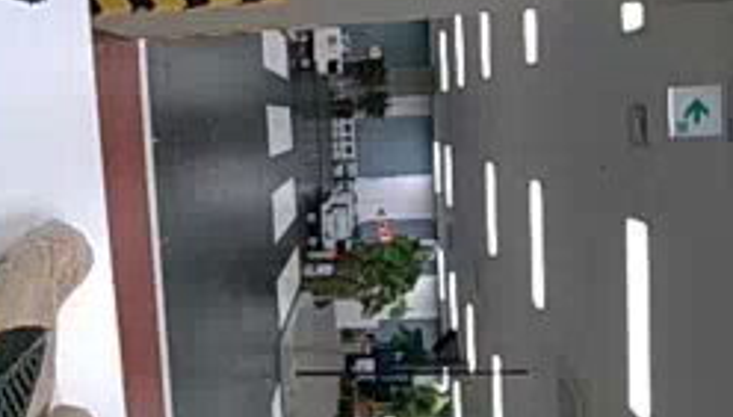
Question: Calculate the distance from the point at (113,31) to the point at (719,113). Answer in m.
Answer: 2.69 meters

Question: Calculate the distance from the point at (456,173) to the point at (175,356). Answer in m.
Answer: 6.48 meters

Question: Calculate the distance from the point at (90,175) to the point at (291,184). Answer in m.
Answer: 7.71 meters

